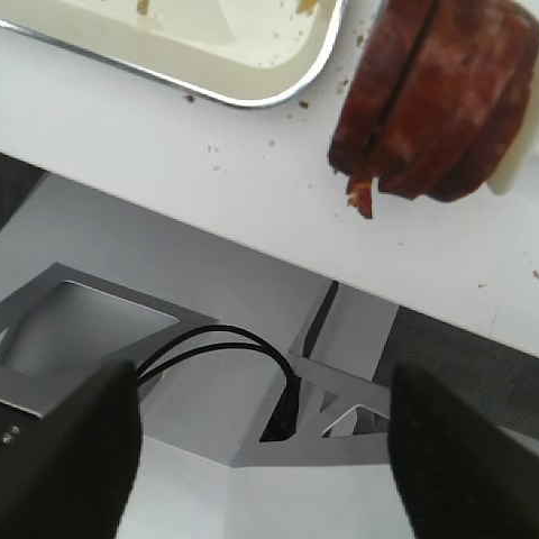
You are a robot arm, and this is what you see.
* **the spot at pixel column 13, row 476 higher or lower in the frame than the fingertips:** Lower
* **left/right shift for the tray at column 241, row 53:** Left 0.3 inches
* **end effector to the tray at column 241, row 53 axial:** 4.6 inches
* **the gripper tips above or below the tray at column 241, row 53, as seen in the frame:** Below
